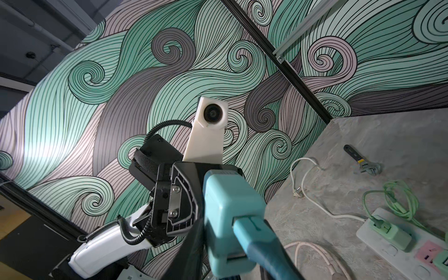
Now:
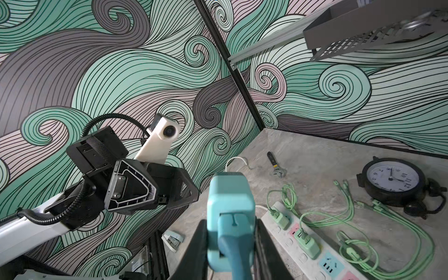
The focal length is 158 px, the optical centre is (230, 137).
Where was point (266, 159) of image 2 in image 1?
[344, 154]
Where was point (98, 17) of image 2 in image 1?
[156, 55]
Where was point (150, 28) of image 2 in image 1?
[195, 50]
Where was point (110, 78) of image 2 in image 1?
[170, 103]
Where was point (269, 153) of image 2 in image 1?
[346, 147]
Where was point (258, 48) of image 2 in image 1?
[307, 24]
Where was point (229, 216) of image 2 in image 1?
moved
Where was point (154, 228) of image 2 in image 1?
hidden
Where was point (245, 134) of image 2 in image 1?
[307, 130]
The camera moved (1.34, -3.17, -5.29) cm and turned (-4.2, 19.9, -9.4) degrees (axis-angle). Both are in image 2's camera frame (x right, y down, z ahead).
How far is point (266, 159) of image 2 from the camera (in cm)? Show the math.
In image 1: (344, 154)
Lens distortion: small
Corrected for the turn = (344, 154) rotated by (4.2, -19.9, 9.4) degrees = (272, 152)
Disparity in y = 152 - 159 = -7 px, too small to triangulate
Depth ≈ 69.7 cm
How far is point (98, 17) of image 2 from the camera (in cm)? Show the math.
In image 1: (156, 55)
Lens distortion: small, but non-square pixels can throw off triangulation
Depth ≈ 52.8 cm
